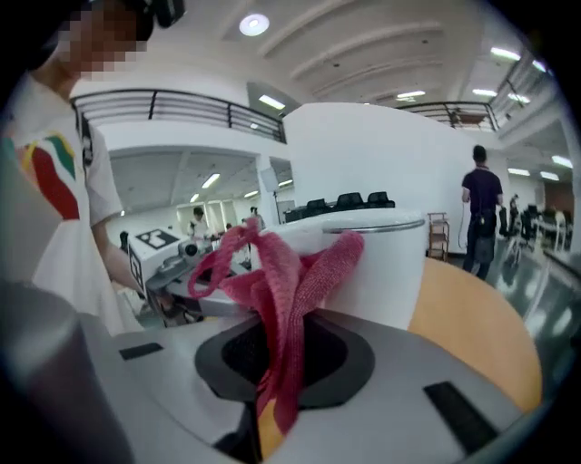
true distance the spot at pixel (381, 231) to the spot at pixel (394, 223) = 28mm
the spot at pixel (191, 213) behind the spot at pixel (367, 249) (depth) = 4830mm
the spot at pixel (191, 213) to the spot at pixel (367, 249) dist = 6411mm
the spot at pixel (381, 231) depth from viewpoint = 131mm
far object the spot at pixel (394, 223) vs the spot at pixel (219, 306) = The spot at pixel (394, 223)
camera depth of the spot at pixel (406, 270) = 129mm
